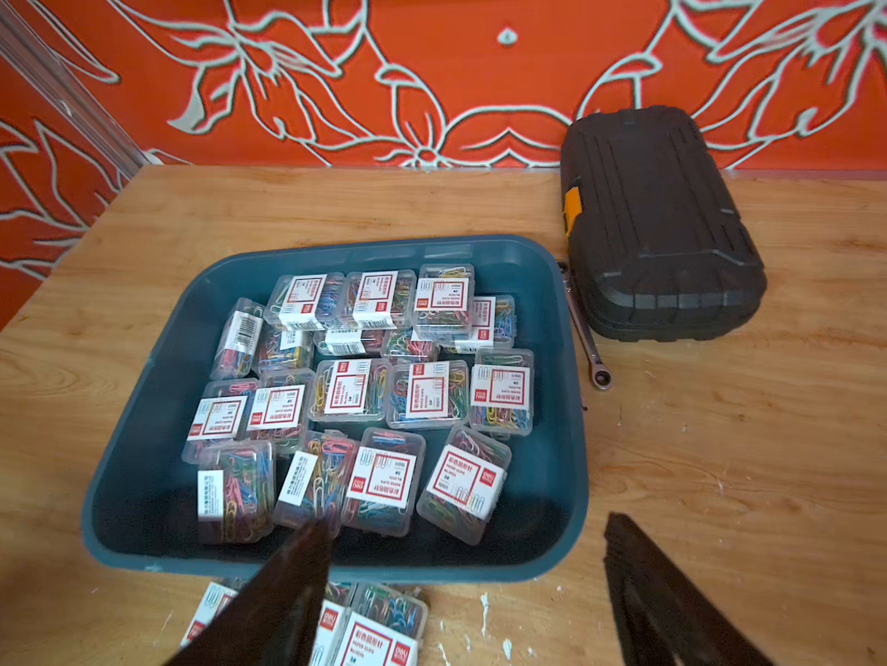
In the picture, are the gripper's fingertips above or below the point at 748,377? below
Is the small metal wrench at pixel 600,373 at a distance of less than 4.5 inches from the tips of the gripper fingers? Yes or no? no
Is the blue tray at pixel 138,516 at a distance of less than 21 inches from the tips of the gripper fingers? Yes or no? yes
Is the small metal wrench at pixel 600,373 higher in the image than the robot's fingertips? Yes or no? yes
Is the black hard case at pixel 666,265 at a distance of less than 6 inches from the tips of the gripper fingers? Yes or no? no
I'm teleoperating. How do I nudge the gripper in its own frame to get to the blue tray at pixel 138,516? left: 10.1 inches / down: 6.4 inches / forward: 5.1 inches
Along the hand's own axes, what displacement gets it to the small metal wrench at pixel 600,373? right: 4.6 inches / down: 3.9 inches / forward: 8.7 inches
